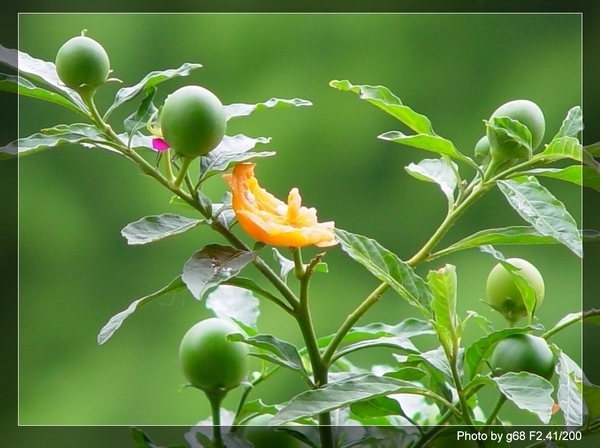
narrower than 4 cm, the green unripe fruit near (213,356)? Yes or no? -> Yes
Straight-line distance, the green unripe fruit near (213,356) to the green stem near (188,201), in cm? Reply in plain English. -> The distance of the green unripe fruit near (213,356) from the green stem near (188,201) is about 3.6 cm.
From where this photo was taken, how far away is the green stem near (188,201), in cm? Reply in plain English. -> The green stem near (188,201) appears at a camera distance of 25.5 cm.
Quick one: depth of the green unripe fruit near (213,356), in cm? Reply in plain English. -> The z-distance from the camera to the green unripe fruit near (213,356) is 26.3 cm.
